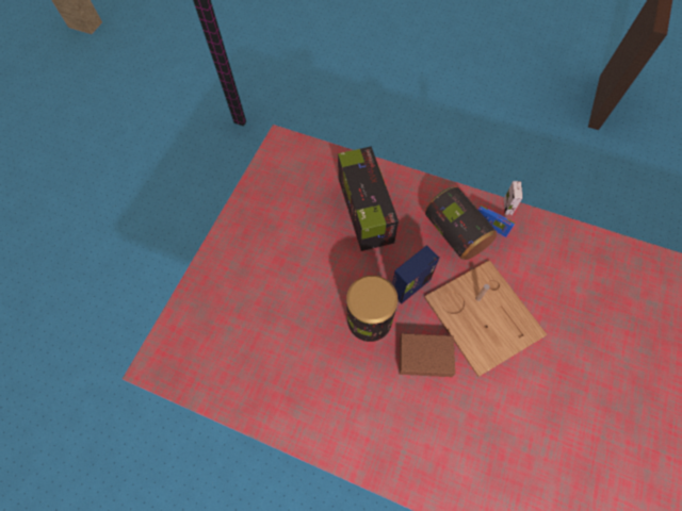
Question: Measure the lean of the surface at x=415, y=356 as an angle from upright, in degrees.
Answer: 90°.

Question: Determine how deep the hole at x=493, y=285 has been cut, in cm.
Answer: 0.5 cm.

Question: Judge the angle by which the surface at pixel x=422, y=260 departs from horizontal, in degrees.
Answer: 0°.

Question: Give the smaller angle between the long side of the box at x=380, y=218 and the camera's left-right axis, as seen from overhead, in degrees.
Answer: 75°.

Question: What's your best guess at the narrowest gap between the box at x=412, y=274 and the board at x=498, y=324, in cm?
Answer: 1.6 cm.

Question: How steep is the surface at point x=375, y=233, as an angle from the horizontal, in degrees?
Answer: 90°.

